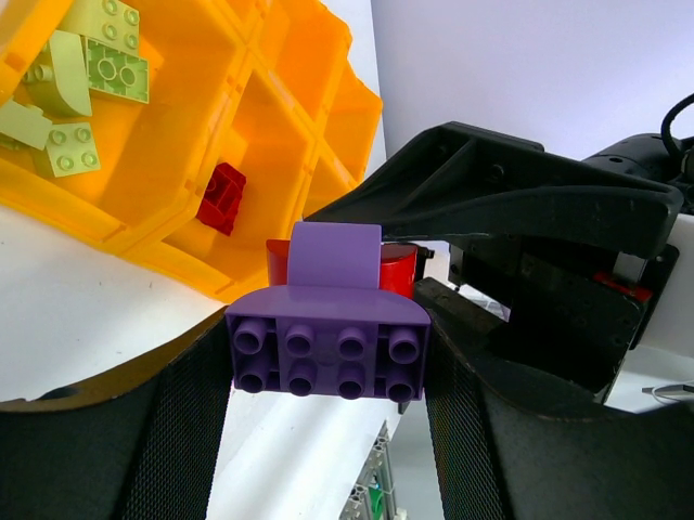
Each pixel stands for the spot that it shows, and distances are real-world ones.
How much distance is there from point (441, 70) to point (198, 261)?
568mm

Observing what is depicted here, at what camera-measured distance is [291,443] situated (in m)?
0.607

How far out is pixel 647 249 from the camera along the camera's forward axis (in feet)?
0.441

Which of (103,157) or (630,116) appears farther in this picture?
(630,116)

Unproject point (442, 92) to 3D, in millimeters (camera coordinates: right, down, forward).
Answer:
(170, -297, 736)

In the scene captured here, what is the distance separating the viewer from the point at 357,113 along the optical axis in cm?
56.6

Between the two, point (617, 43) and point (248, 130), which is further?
point (617, 43)

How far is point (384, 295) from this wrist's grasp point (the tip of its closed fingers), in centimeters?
2.2

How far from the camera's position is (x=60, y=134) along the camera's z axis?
0.261 metres

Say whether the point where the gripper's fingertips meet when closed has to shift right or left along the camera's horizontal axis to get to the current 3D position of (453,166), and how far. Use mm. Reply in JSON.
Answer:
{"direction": "right", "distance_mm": 50}

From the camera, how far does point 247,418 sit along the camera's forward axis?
0.496 m

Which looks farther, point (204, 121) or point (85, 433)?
point (204, 121)

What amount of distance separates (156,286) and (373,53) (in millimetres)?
548

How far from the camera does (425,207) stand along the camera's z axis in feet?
0.534

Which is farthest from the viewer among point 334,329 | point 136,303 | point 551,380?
point 136,303

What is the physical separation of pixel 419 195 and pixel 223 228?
0.275 m

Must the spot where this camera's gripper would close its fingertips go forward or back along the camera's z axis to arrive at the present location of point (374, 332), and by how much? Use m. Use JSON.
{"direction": "back", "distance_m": 0.025}

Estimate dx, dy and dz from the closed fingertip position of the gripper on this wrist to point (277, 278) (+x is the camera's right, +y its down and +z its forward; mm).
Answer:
(-20, -12, 10)

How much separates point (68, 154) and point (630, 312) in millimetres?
317

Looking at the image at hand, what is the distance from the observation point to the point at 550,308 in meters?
0.185

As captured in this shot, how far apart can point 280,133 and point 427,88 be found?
43.2 centimetres

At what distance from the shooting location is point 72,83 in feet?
0.829

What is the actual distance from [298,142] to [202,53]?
0.120m

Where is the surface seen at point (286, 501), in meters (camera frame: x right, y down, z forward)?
(-0.085, 0.346, 0.610)

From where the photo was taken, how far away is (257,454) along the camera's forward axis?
537 mm

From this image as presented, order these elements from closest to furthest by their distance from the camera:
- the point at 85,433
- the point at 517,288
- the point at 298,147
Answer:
the point at 85,433 < the point at 517,288 < the point at 298,147

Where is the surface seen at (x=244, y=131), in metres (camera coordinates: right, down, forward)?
(-0.102, -0.132, 0.426)
